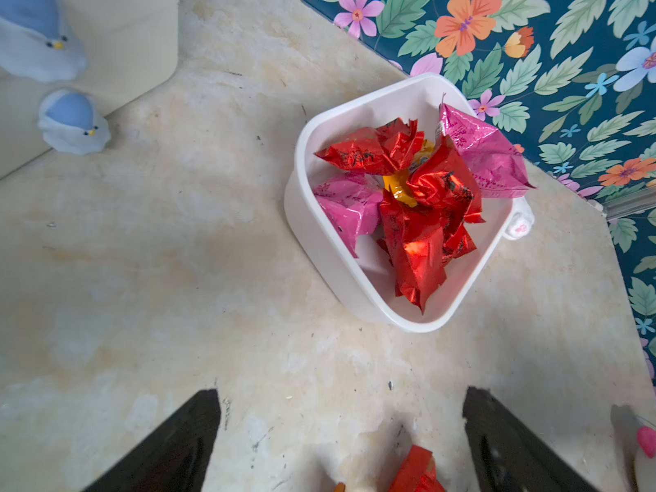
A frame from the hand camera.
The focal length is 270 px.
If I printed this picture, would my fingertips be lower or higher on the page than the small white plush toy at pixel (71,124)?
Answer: lower
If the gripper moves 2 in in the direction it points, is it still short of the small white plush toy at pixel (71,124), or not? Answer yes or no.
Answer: yes
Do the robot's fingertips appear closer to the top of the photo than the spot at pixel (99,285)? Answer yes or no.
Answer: no
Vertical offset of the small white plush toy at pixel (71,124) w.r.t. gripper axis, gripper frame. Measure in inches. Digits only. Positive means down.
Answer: -3.0
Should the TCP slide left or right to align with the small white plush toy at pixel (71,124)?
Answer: left
